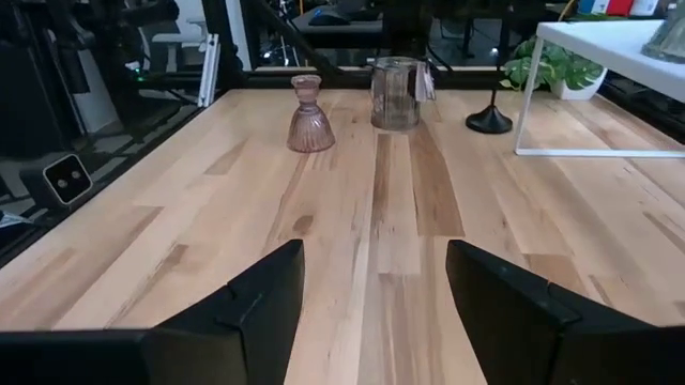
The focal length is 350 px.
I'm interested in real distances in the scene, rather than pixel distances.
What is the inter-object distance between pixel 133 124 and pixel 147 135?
0.213 ft

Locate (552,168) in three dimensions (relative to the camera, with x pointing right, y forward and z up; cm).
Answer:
(25.0, 42.0, 3.2)

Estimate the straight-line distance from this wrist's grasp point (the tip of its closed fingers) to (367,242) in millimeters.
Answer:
213

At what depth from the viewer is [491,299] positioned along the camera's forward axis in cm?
8.0

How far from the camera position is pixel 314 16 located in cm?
104.6

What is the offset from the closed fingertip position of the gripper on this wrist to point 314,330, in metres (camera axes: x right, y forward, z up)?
(-0.035, 0.135, -0.078)

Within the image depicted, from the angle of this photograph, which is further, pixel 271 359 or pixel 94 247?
pixel 94 247

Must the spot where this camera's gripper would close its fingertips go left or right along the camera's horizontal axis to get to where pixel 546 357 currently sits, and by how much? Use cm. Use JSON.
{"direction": "right", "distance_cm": 2.5}

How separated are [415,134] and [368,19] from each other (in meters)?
0.695

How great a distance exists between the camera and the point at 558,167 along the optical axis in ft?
1.384

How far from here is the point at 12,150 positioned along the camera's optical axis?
19.36 inches

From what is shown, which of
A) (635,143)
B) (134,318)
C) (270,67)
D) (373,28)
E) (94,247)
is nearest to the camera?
(134,318)

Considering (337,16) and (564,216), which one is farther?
(337,16)

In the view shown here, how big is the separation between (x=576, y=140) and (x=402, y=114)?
0.244 m

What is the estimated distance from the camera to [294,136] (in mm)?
474

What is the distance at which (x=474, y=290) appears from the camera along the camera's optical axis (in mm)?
87

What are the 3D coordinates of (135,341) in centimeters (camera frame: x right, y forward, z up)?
(-2.1, 3.4, -1.4)

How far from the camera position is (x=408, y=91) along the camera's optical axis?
49.3cm

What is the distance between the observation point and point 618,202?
1.175 feet

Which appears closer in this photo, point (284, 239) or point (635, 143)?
point (284, 239)

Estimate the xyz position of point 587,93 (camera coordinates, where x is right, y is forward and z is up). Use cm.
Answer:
(41.6, 59.7, 17.7)

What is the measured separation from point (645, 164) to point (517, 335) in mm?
490

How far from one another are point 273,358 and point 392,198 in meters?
0.313

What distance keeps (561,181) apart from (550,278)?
166 millimetres

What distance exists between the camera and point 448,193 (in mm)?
384

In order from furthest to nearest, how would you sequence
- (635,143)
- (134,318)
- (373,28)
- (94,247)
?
(373,28) → (635,143) → (94,247) → (134,318)

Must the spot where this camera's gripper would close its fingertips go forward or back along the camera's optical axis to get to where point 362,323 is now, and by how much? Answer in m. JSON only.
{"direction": "forward", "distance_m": 0.141}
